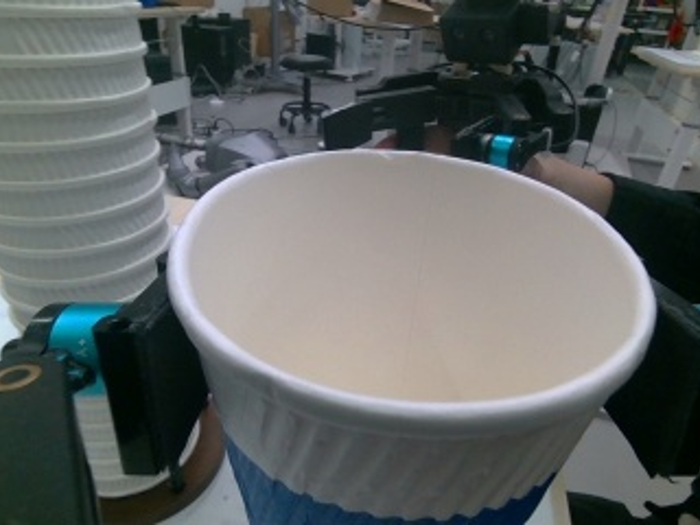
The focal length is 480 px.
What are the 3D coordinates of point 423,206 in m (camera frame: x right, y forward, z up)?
(0.015, 0.099, 0.012)

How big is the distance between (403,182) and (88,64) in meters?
0.14

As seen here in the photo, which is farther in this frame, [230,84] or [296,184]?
[230,84]

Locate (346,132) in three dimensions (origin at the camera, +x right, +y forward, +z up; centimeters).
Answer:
(-0.2, 27.2, 7.5)

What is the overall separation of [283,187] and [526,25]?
224mm

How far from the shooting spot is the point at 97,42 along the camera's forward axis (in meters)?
0.17

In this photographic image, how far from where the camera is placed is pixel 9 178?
174 millimetres

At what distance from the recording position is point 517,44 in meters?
0.26

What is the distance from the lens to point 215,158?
6.865 ft

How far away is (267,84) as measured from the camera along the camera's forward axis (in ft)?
12.73

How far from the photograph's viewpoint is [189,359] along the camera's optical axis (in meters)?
0.08

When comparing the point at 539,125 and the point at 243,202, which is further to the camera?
the point at 539,125

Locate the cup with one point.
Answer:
[412,362]

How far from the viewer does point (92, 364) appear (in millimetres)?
71

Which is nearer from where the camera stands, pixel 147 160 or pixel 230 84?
pixel 147 160

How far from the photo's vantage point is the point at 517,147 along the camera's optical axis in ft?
0.68

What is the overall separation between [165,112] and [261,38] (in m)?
2.17

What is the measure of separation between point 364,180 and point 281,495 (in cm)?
6.0
